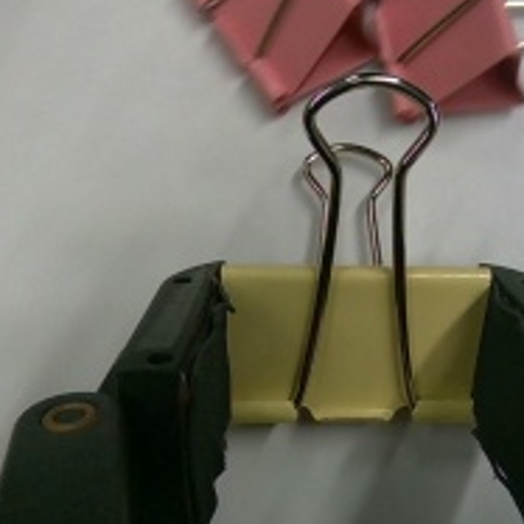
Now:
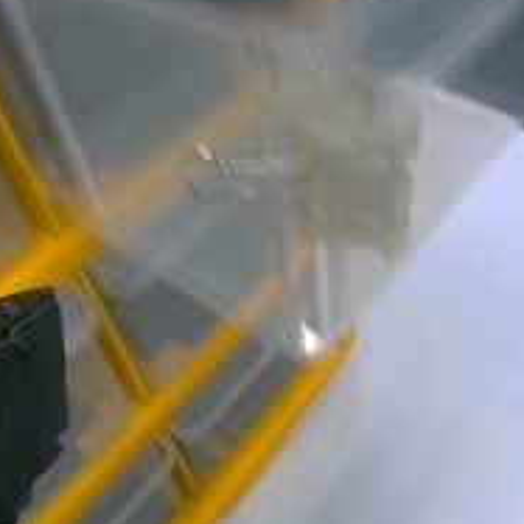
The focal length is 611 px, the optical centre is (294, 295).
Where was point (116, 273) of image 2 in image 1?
out of view
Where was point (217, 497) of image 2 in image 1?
out of view
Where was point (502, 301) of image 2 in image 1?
out of view
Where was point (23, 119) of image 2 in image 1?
out of view
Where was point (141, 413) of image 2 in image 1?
out of view
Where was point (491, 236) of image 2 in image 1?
out of view
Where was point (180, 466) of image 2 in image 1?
out of view
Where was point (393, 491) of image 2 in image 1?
out of view
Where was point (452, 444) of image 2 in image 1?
out of view
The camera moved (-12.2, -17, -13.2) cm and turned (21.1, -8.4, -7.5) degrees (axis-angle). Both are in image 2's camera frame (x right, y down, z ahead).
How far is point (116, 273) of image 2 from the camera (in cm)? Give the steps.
Same point in image 1: out of view, so can't triangulate
Estimated depth ≈ 19.2 cm
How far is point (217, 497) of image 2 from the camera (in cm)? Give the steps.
Same point in image 1: out of view, so can't triangulate
Estimated depth ≈ 31.8 cm
